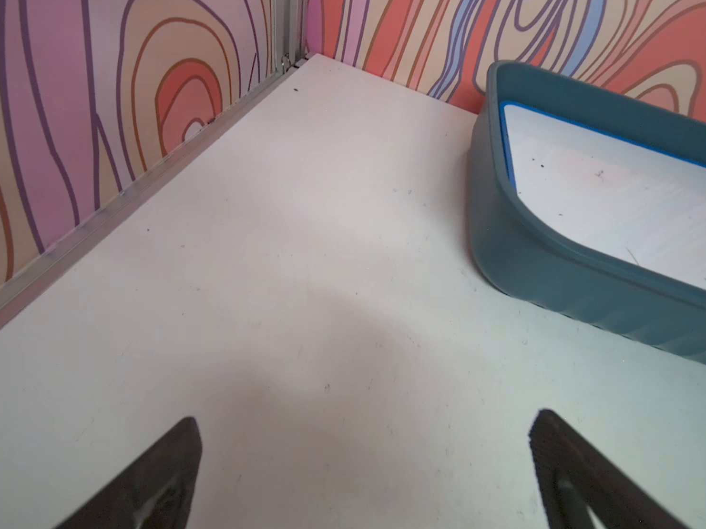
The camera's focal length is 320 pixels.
Query: Does the point at (x=150, y=504) or the whiteboard @ (x=639, y=212) sit farther from the camera?
Result: whiteboard @ (x=639, y=212)
Query: If I'm looking through this camera, how far away is the point at (x=54, y=452) in cm? Number only.
Result: 13.8
Query: How far does the point at (x=225, y=431) lie from the point of view of this shot in cm? Number only.
Result: 15.4
Query: Estimate the true distance between the whiteboard @ (x=639, y=212) and the point at (x=492, y=212). [cm] Number only.
Result: 16.2
Query: Estimate the real-world distance between the point at (x=524, y=440) and the point at (x=150, y=504). [cm] Number only.
Result: 17.8
Query: What's the range from the camera to the point at (x=524, y=440) in cm? Number only.
Result: 17.8
Query: Distance, the point at (x=215, y=271) to the point at (x=225, y=431) in cm? Number only.
Result: 8.8
